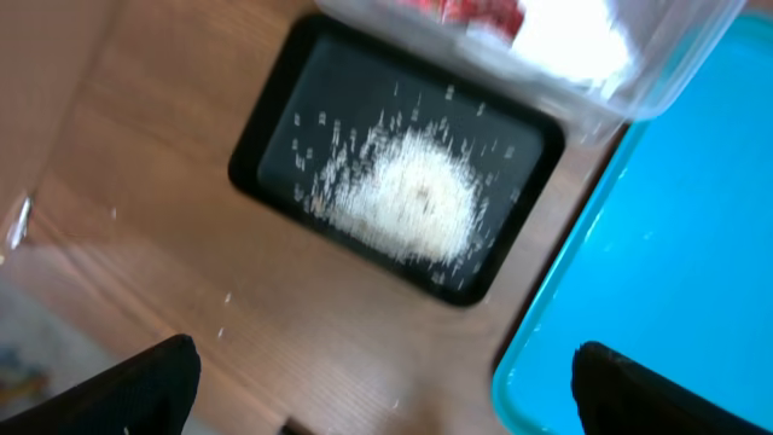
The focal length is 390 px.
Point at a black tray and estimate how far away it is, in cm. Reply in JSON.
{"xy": [344, 77], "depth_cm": 39.0}
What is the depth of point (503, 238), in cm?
36.5
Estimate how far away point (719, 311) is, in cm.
33.8
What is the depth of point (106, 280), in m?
0.443
